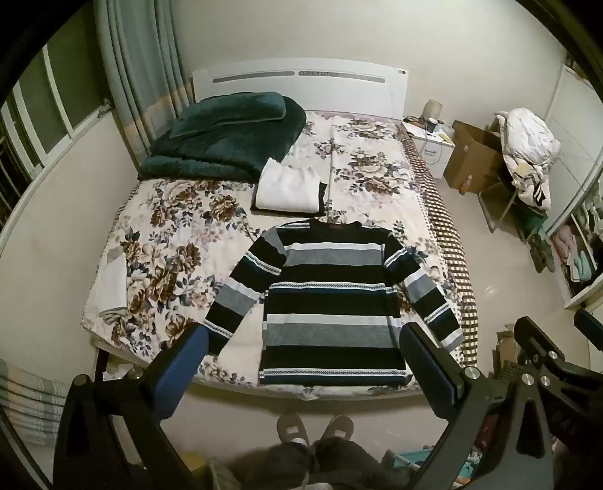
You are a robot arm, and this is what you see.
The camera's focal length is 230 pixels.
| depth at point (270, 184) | 929 mm |
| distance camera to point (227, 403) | 889 mm |
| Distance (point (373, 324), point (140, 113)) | 1871 mm |
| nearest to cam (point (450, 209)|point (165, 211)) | point (165, 211) |
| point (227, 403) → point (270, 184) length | 1030 mm |
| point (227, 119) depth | 1128 mm |
